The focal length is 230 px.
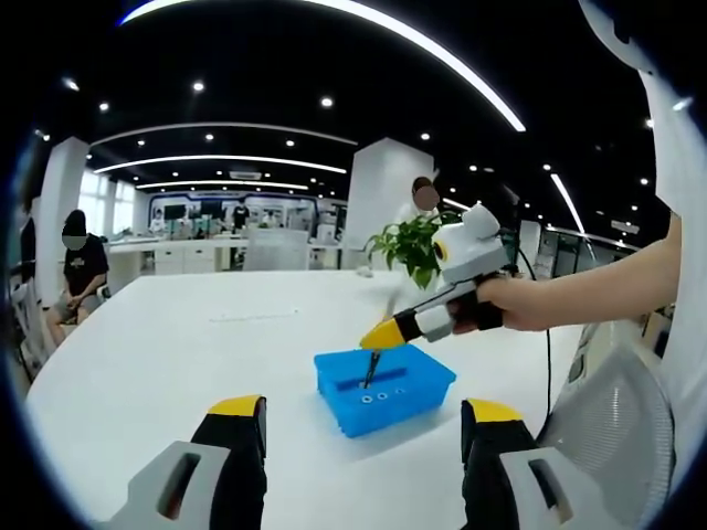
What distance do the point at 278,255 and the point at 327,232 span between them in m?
1.876

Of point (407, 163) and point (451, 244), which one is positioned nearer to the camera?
point (451, 244)

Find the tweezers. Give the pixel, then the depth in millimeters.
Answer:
[372,368], 262 millimeters

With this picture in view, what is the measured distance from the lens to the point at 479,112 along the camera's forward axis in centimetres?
187.7

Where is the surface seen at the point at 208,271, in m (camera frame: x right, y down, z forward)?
(-1.688, -0.176, 2.070)

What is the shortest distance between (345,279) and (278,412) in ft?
2.710

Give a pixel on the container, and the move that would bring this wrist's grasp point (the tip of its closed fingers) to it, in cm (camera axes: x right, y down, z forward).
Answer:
(425, 389), offset (6.8, 6.5, 14.3)

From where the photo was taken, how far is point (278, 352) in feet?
1.297

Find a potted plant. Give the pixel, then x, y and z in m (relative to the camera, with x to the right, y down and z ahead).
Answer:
(411, 248), at (0.151, -0.129, 0.767)

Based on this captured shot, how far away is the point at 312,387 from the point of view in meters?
0.317

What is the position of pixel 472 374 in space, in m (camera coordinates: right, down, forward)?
(0.196, 0.162, 0.380)

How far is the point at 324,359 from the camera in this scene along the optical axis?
30.6cm

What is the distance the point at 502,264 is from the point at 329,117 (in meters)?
3.469

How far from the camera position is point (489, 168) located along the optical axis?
3.183 m

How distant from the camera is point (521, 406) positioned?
279 millimetres

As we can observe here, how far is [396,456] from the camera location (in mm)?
207

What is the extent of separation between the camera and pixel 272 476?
158 mm

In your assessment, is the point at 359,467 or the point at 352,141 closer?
the point at 359,467

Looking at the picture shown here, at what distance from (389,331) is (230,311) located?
1.598 feet

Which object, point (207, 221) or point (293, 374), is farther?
point (207, 221)
